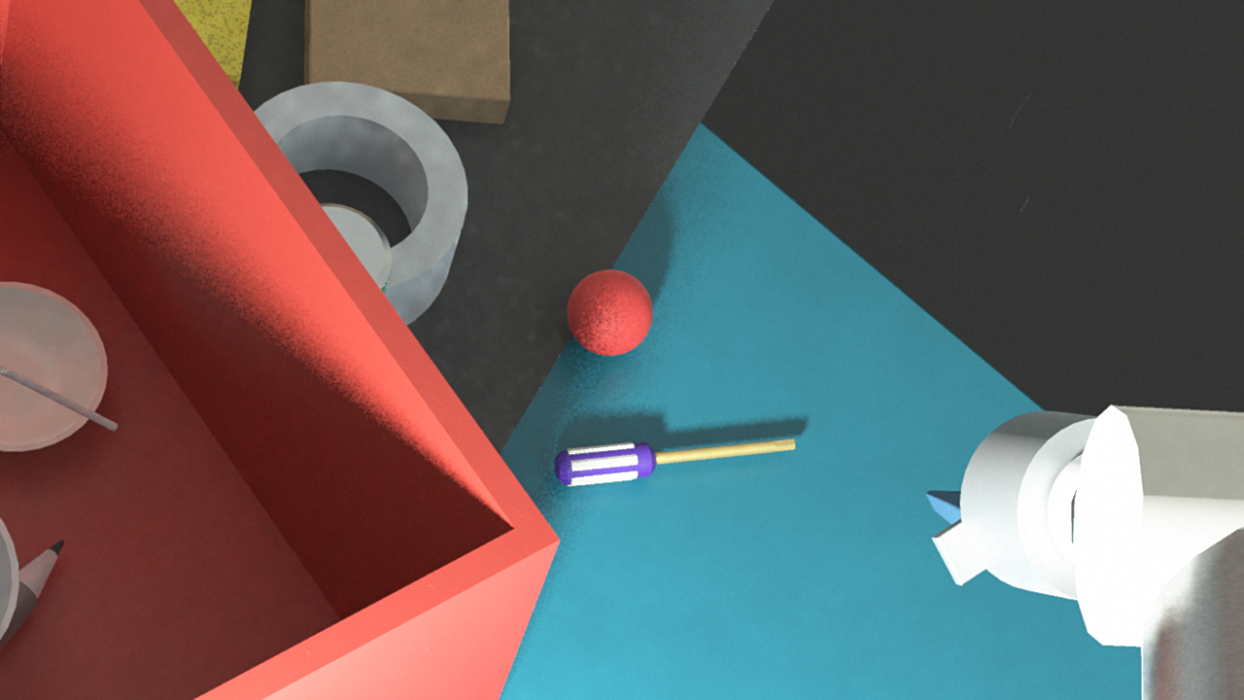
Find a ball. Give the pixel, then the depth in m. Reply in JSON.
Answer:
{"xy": [609, 312], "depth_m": 2.144}

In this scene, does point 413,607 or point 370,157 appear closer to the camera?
point 413,607

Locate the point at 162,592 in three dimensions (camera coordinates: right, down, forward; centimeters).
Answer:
(-20.4, 10.8, 206.9)

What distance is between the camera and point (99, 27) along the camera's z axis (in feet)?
6.60

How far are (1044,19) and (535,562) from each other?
1.44 meters

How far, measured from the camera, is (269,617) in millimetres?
2072

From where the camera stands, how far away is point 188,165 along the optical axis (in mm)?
1995

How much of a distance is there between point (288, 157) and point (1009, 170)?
109.0cm

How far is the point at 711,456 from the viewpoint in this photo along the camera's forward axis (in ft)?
7.05

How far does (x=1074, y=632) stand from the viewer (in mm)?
2151

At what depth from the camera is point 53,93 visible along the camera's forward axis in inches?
82.40

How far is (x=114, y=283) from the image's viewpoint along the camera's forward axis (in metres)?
2.13

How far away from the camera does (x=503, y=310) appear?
217.7 cm

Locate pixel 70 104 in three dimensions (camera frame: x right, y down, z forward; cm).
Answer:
(-24.7, -11.0, 208.1)

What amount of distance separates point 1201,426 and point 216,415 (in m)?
0.52

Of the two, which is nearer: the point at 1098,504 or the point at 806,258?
the point at 1098,504

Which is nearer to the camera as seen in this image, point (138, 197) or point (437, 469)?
point (437, 469)

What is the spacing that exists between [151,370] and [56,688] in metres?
0.17
